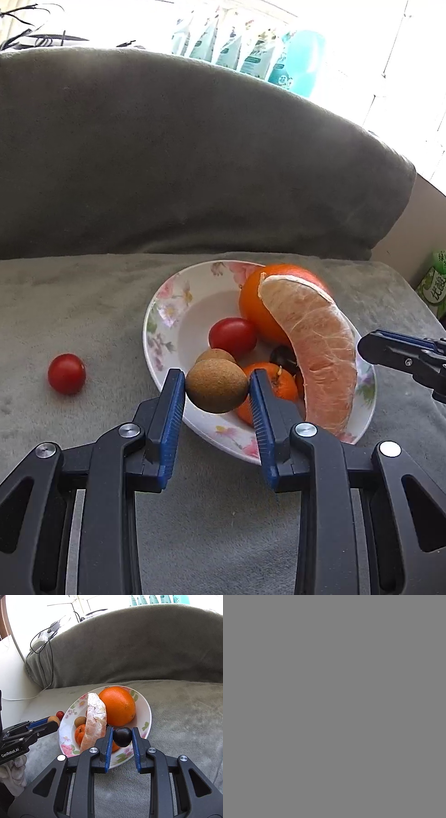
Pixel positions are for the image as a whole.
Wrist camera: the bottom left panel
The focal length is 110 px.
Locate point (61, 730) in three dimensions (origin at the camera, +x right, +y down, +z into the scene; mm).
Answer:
(-103, 50, 196)

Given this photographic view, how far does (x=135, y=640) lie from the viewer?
0.687ft

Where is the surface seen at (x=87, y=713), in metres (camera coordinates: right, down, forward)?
(-0.031, 0.009, 0.137)

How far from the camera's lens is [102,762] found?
0.232 ft

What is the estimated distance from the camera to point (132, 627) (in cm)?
18.7

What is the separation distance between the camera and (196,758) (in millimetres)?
106

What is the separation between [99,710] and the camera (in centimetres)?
14.2

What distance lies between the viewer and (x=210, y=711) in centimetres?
14.1

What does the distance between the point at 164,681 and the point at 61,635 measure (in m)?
0.33

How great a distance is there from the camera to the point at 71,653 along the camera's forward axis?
286mm

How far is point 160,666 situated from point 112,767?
250 millimetres

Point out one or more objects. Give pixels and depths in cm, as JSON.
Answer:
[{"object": "near-black plum", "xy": [122, 736], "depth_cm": 11.4}, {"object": "tan-brown round fruit", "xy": [80, 721], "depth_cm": 20.0}, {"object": "white plate", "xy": [147, 705], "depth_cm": 17.1}, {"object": "small orange tangerine", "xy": [79, 735], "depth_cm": 16.7}]

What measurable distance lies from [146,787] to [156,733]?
9.0 cm

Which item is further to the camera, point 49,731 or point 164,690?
point 164,690

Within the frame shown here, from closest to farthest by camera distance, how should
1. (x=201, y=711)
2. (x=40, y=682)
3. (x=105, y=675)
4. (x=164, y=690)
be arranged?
(x=201, y=711), (x=164, y=690), (x=105, y=675), (x=40, y=682)

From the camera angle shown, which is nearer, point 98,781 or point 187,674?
point 98,781

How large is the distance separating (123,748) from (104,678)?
0.24 m

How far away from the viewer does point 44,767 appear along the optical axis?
175 mm
